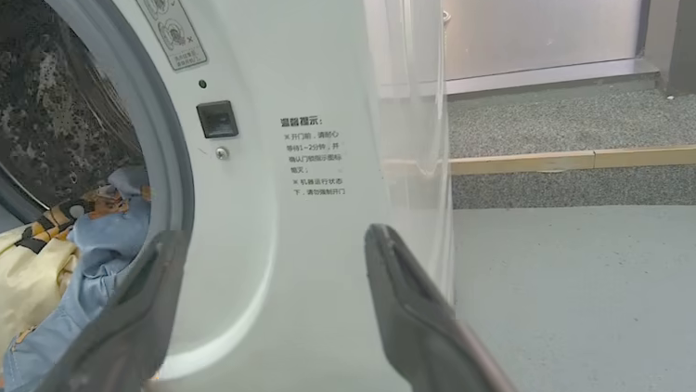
Given the point at (653, 136) and the point at (139, 72), return the one closer to the camera.
the point at (139, 72)
How far from the camera would you say the point at (513, 114) is?
approximately 107 cm
What depth would a depth sensor at the camera report for the point at (573, 325)?
approximately 72 cm
What's the as-the-crow-flies distance from the point at (653, 136) to the point at (250, 11)?
approximately 93 cm
Can you tell how far the point at (250, 11) is from the camera?
approximately 20 cm
